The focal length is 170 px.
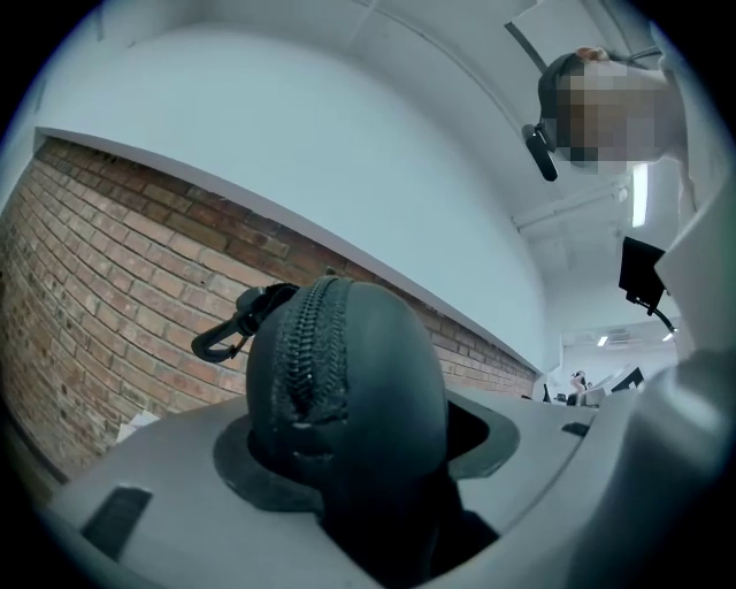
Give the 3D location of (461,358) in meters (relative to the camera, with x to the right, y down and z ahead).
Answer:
(0.534, 0.338, 0.882)

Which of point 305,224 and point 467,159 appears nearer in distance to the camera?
point 305,224

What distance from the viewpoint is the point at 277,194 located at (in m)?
0.381

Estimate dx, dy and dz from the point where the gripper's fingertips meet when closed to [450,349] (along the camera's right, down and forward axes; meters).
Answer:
(0.424, 0.210, 0.723)

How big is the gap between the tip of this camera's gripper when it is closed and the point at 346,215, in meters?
0.469

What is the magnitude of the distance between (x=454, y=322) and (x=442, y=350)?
0.576ft

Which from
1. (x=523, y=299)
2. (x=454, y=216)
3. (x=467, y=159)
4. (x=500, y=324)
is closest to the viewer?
(x=454, y=216)

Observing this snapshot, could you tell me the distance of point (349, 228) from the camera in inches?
18.53

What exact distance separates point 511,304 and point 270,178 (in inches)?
57.12

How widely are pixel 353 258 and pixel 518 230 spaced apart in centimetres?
189.2

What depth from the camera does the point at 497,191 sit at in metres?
1.239

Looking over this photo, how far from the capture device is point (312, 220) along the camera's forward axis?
42.0 centimetres

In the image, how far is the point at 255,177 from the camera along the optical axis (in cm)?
35.5

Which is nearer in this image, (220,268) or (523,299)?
(220,268)

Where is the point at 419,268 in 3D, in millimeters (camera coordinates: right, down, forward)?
(182, -103, 585)

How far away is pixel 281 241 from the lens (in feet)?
1.665

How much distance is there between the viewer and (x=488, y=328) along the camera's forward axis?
0.793 metres

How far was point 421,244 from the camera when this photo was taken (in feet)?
1.991

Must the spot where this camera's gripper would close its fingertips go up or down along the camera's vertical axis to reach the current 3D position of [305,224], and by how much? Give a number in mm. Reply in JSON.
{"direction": "up", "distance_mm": 255}

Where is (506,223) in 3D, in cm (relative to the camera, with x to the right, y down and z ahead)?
(120.6, -64.5, 119.8)

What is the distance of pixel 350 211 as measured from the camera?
1.570 feet

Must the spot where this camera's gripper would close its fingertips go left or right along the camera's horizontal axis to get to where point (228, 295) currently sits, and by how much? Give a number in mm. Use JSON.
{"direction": "left", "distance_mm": 398}

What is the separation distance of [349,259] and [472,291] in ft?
1.902

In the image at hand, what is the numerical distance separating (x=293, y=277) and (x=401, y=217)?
0.418m

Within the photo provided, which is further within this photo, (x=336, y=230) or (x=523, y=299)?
(x=523, y=299)

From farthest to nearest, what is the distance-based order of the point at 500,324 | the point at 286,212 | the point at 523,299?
the point at 523,299, the point at 500,324, the point at 286,212

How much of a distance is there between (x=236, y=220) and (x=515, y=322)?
1660 mm
